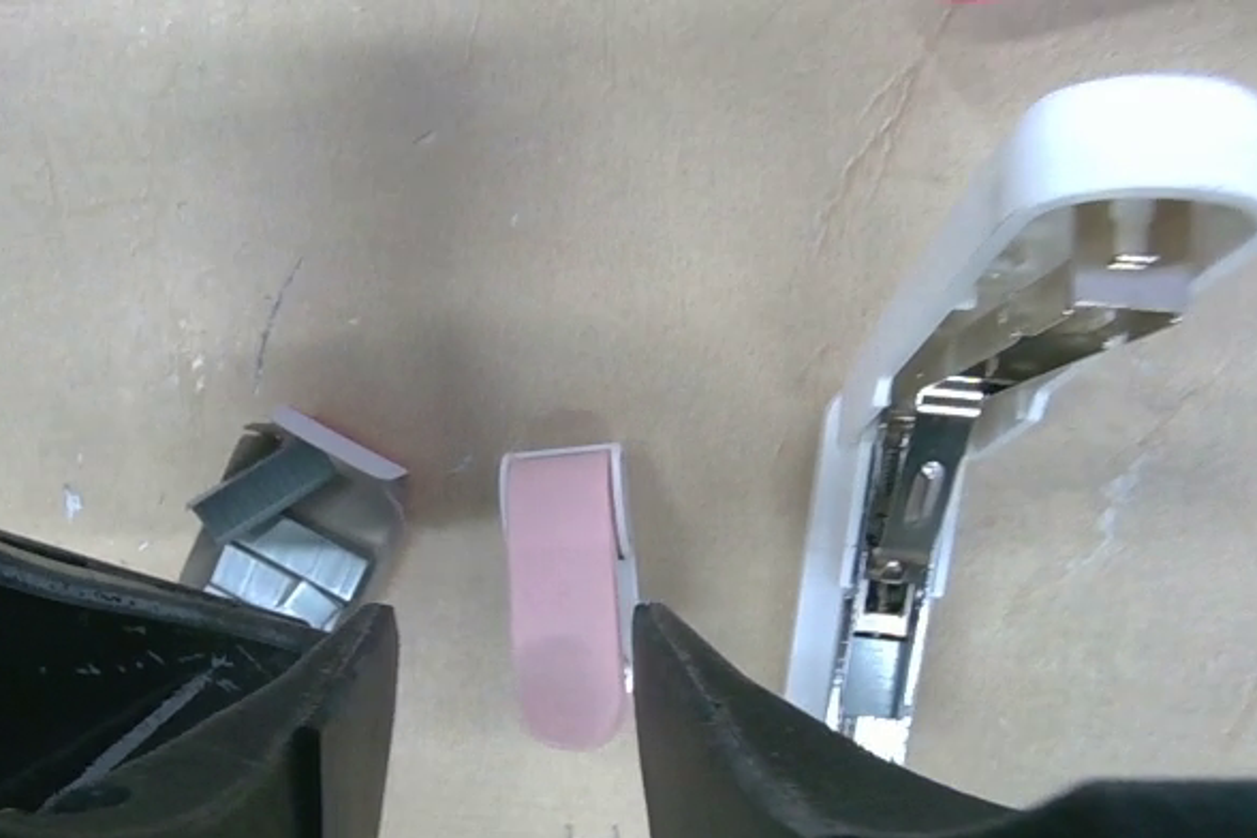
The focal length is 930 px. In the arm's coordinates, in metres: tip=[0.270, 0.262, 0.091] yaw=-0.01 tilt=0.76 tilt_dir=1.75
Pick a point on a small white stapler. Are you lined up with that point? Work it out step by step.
Small white stapler: pixel (1127, 197)
Where the gripper would land if lowered vertically: (553, 570)
Gap right in the image ≈ 0.073 m
Gap up in the image ≈ 0.058 m
Image right, in the arm's axes = (cos(yaw), sin(yaw)) = (cos(-0.01), sin(-0.01)) = (1.000, -0.010)
Image up, in the arm's axes = (-sin(yaw), cos(yaw)) = (0.010, 1.000)
Move = gap right × image right + gap up × image up = 0.073 × (1.000, -0.010) + 0.058 × (0.010, 1.000) = (0.074, 0.057) m
New position = tip + move = (0.270, 0.262) + (0.074, 0.057) = (0.344, 0.319) m
Length of the move = √(0.074² + 0.057²) = 0.093 m
Lined up (within 0.02 m)? 0.093 ≥ 0.02, so no
